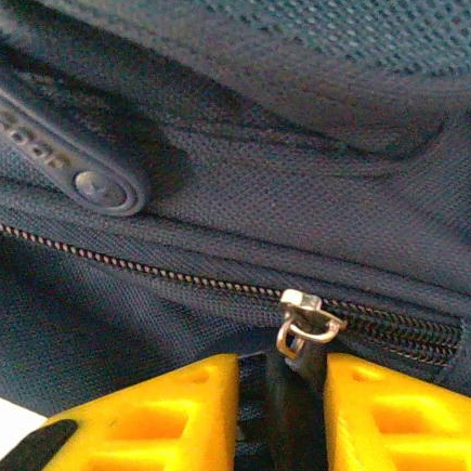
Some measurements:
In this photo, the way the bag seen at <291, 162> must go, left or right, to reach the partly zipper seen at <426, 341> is right.
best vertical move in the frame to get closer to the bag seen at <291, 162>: up
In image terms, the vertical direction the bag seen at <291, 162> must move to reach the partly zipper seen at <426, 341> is down.
